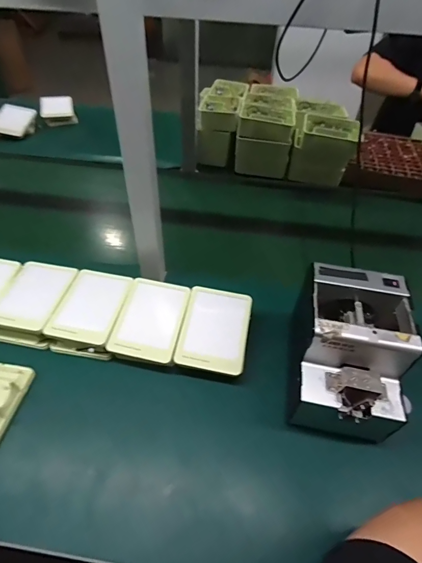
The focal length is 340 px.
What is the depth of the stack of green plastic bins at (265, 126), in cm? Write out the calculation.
Edges: (271, 85), (260, 177)
Physical size ≈ 27.3 cm
Size in pixels = √((271 − 260)² + (177 − 85)²) = 93 px
Distance from the camera = focal length × physical size ÷ size in pixels = 340 × 27.3 ÷ 93 = 99.8 cm
